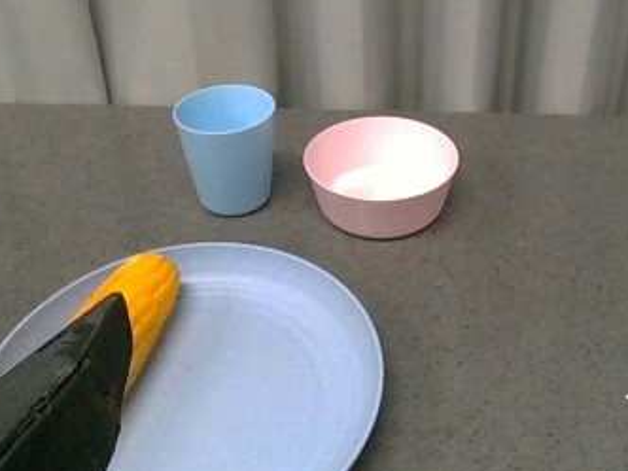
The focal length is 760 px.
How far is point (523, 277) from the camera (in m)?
0.522
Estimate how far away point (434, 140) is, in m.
0.616
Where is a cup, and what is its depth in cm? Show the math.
Pixel: (239, 186)
Opposite edges: (224, 86), (224, 214)
Size in the image = 214 - 86 = 128 px
True size ≈ 10.4 cm
Depth = focal length * true size / size in the image = 760 * 10.4 / 128 = 61.8 cm
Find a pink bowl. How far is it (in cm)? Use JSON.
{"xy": [383, 171], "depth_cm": 63.6}
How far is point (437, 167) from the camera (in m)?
0.602
